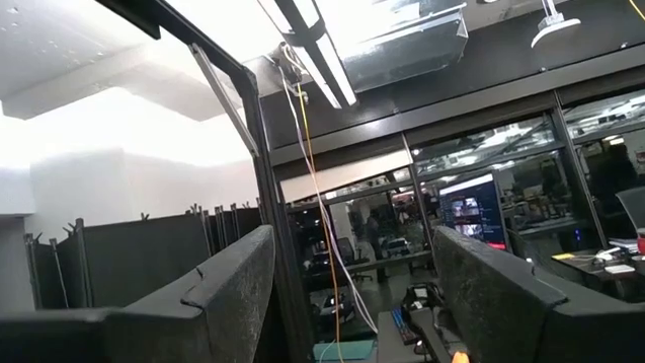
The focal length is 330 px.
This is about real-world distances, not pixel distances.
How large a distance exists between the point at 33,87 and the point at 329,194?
9.713 ft

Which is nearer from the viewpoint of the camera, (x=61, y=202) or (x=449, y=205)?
(x=449, y=205)

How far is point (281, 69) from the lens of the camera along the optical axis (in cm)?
331.5

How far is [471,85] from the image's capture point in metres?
3.388

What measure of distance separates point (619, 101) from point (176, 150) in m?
4.449

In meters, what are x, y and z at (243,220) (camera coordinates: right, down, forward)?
(-0.718, 0.355, 3.006)

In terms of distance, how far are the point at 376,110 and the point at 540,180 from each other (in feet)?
6.181

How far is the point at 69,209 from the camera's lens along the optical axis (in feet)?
9.224

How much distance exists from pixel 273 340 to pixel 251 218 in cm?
109.1

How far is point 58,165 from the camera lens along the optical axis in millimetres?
2895

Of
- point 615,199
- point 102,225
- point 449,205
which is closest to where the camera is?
point 449,205

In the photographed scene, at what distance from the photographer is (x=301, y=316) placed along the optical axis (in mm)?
834

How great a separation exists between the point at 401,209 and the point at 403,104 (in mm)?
1133

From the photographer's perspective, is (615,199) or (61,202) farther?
(615,199)

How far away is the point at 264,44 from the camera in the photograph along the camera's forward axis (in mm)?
3108

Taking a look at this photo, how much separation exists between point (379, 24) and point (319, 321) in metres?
2.988

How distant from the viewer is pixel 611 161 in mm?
3223

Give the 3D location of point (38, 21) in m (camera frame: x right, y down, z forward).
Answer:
(-2.012, -1.132, 2.337)

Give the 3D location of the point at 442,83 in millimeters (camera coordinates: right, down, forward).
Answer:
(1285, -1041, 3448)

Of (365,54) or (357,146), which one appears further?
(357,146)

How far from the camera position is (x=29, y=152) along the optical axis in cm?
297.3

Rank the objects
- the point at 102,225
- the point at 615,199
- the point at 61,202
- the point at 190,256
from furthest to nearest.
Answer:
the point at 615,199 > the point at 61,202 > the point at 190,256 > the point at 102,225

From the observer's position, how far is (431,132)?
11.494 ft
